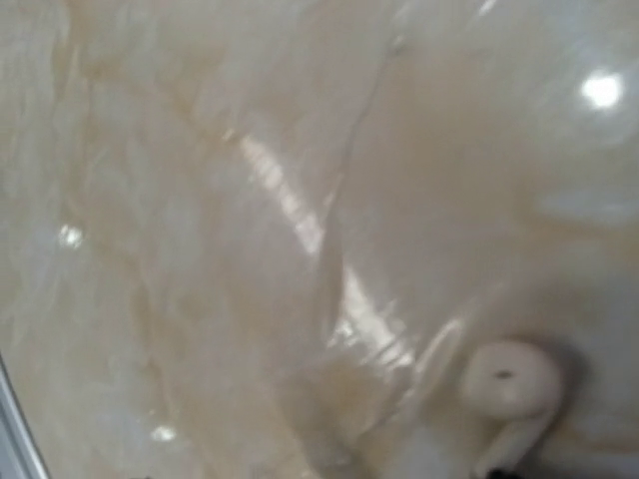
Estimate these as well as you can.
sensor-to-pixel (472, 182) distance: 9.9 centimeters
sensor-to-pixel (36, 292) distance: 17.9 centimeters
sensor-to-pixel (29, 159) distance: 18.2 centimeters
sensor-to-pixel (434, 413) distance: 10.3 centimeters
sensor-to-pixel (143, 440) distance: 14.9 centimeters
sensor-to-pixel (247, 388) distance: 12.8 centimeters
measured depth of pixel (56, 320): 17.2 centimeters
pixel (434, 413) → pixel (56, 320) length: 13.8 centimeters
